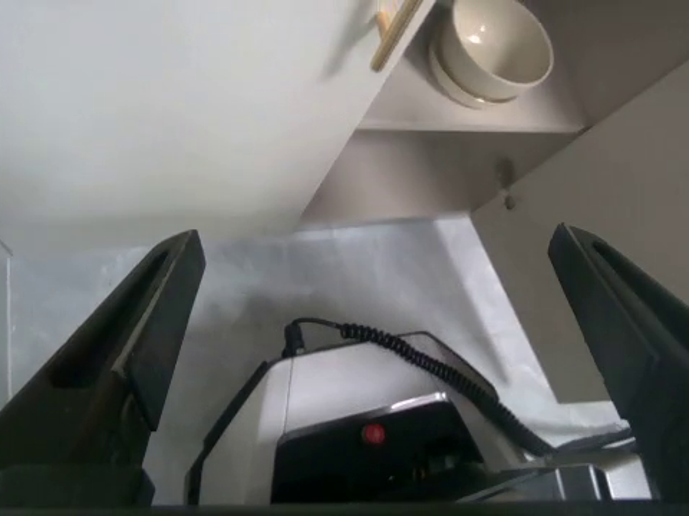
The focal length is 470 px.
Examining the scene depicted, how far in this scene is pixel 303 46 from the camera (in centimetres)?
35.3

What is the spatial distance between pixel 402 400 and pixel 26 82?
0.537 metres

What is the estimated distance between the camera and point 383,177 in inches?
34.38

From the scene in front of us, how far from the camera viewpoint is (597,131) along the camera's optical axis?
0.662 metres

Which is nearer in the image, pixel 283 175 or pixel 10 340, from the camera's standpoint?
pixel 283 175

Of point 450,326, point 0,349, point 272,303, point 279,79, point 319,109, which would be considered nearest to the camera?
point 279,79

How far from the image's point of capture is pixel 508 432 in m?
0.687

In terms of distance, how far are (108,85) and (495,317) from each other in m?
0.895

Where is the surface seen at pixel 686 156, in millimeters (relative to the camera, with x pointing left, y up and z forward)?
(-419, 124, 571)

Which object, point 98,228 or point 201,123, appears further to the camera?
point 98,228

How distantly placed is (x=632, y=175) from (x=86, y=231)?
2.342ft

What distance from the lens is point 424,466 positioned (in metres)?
0.619

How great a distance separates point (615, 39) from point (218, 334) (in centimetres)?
74.7

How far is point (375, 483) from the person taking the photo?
0.594m

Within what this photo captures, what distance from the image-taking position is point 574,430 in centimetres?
101.1

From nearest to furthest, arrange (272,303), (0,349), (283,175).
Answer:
(283,175) → (0,349) → (272,303)

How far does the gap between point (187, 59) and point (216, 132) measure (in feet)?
0.334

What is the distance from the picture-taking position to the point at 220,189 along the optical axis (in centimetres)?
55.1

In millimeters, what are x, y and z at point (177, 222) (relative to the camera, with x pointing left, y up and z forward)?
(219, 45, 607)

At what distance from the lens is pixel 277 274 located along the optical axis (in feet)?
2.888

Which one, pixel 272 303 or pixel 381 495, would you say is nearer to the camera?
pixel 381 495

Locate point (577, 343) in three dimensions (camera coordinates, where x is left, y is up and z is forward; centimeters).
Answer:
(-39.9, -14.7, 79.7)

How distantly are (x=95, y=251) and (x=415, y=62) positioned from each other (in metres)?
0.494
